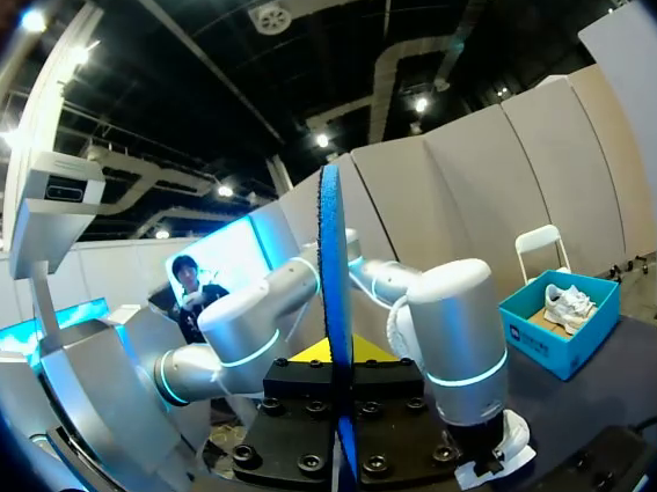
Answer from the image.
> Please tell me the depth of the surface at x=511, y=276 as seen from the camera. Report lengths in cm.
Roughly 168.9 centimetres from the viewpoint.
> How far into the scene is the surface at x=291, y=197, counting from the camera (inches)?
Somewhere near 80.7 inches.
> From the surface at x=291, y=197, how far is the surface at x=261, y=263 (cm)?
That's roughly 61.5 centimetres.
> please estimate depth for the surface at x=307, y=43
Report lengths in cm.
Estimated at 269.3 centimetres.
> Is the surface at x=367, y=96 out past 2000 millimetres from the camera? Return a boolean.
true
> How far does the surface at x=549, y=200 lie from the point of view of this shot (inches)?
55.3 inches.
